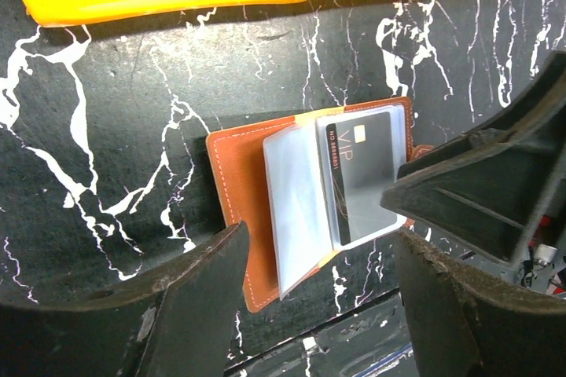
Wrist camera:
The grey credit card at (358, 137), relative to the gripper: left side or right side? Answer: right
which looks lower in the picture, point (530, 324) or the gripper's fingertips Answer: point (530, 324)
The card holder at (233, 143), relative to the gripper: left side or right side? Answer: left
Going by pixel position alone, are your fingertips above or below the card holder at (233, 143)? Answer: below
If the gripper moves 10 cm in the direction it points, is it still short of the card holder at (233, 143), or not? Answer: no
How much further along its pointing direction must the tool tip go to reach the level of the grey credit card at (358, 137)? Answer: 9.1 cm
